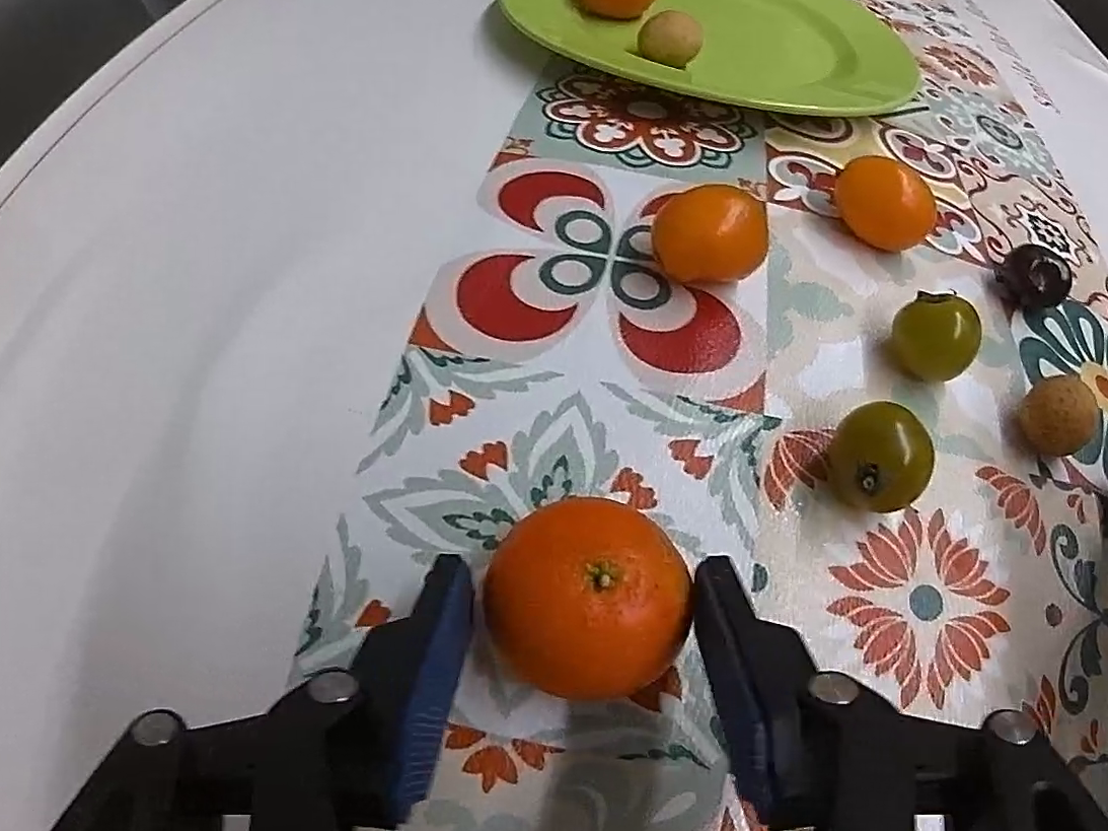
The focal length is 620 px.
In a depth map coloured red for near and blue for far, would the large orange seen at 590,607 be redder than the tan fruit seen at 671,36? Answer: Yes.
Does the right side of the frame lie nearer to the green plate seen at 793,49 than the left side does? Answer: Yes.
